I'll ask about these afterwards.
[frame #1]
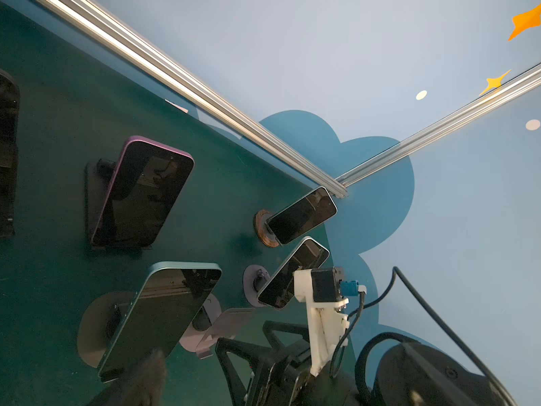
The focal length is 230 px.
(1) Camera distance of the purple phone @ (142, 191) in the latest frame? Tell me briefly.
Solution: Close to 10.2 in.
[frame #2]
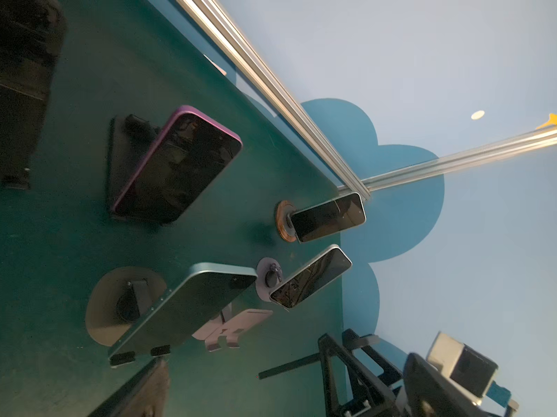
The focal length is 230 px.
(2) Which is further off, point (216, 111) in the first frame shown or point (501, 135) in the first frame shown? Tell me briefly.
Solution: The more distant is point (501, 135) in the first frame shown.
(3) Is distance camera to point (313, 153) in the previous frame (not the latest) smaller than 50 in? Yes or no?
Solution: Yes.
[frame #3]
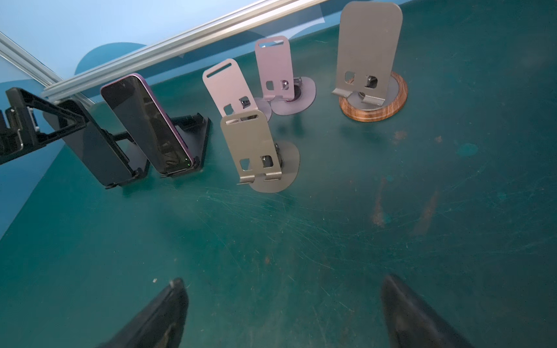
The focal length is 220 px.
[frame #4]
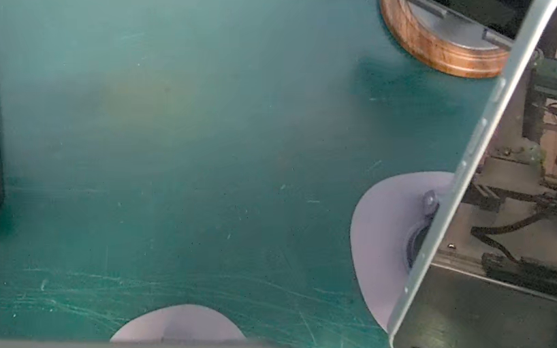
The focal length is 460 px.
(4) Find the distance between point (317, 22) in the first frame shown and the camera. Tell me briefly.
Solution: I'd say 16.2 in.
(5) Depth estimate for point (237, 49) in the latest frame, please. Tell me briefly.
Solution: Approximately 10.9 in.
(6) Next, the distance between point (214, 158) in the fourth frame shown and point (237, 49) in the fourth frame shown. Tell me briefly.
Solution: roughly 2.6 in
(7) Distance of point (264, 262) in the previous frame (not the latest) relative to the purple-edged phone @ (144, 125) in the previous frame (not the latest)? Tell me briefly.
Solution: 10.0 in
